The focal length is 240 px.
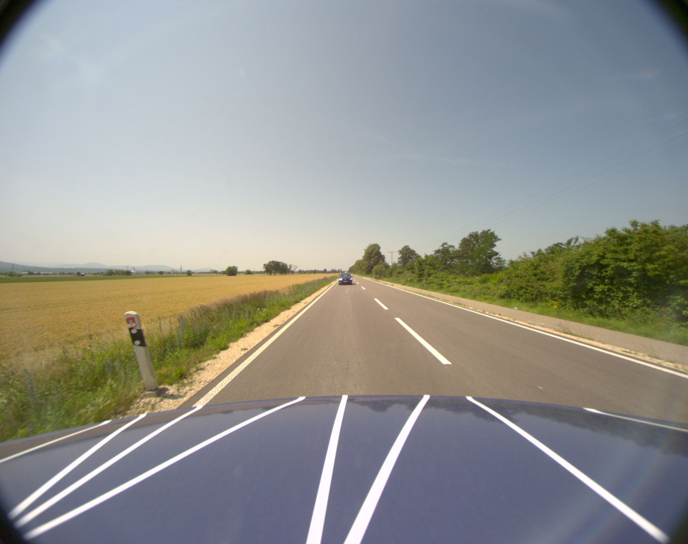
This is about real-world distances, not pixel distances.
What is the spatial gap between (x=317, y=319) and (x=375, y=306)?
12.3ft

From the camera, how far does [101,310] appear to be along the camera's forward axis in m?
14.8

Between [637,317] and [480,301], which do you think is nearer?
[637,317]

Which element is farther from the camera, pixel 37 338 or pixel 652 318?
pixel 37 338

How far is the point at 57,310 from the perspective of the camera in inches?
586

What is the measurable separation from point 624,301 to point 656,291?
0.89 m

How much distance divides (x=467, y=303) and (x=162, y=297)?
24880 millimetres

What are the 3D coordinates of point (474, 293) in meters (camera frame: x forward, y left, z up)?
(17.96, -9.63, -1.43)

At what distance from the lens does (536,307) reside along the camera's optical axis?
1195 centimetres

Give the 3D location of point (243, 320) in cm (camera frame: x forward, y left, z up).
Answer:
(868, 366, -164)

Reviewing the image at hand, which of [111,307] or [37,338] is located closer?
[37,338]

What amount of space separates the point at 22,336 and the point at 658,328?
20.1 metres

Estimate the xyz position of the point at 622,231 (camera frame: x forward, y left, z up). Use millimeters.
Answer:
(8376, -9591, 1489)

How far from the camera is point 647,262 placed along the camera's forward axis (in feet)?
24.6

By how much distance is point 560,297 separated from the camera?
10543mm

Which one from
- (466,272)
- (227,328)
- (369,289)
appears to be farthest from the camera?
(466,272)

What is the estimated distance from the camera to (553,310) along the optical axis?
11.0 metres

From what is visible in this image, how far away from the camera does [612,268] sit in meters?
8.69

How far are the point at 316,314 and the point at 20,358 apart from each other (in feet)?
27.0

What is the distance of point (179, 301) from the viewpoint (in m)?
17.9

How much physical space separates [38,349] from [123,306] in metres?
11.1

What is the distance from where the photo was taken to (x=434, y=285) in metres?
25.5

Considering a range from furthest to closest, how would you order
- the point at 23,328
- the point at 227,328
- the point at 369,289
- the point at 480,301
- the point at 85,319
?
the point at 369,289 > the point at 480,301 > the point at 85,319 > the point at 23,328 > the point at 227,328
